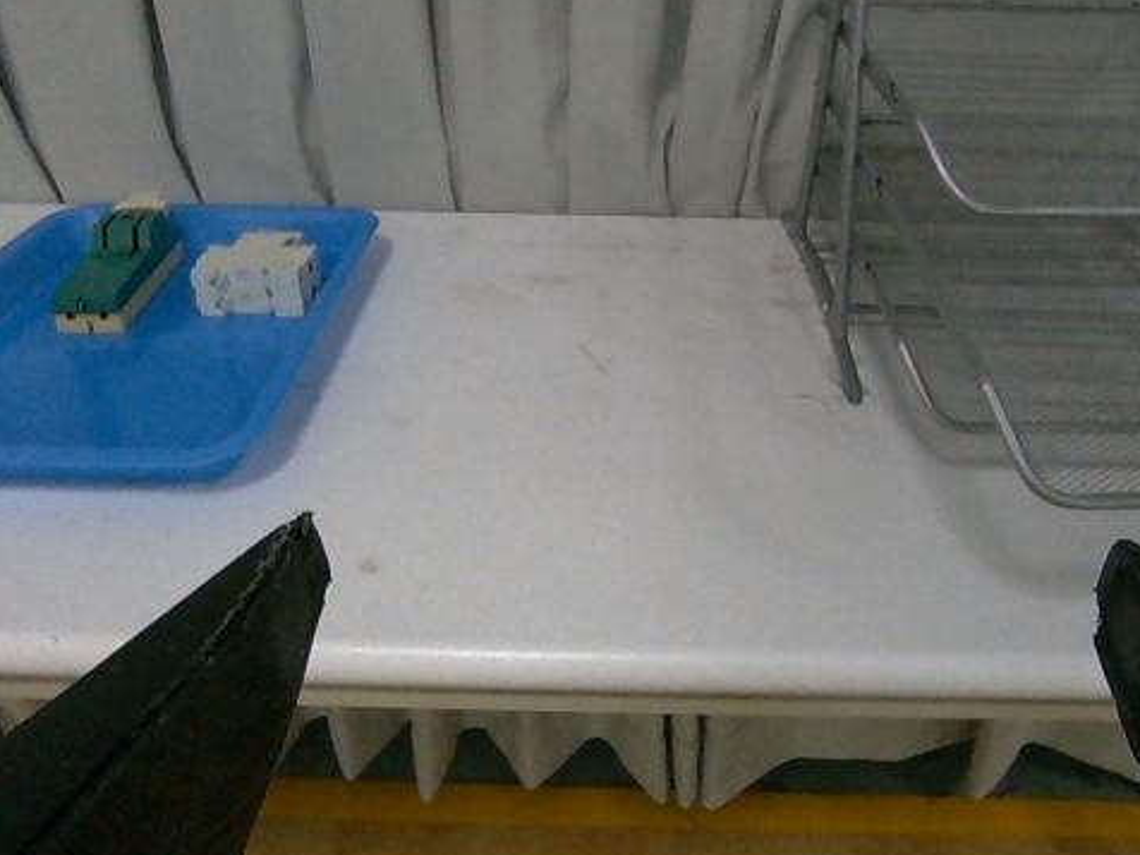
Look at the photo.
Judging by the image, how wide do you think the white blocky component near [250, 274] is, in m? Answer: Roughly 0.084 metres.
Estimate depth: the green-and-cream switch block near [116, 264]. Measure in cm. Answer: Depth: 65.8 centimetres.
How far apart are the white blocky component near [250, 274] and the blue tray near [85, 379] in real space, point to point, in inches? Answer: I get 4.7 inches.
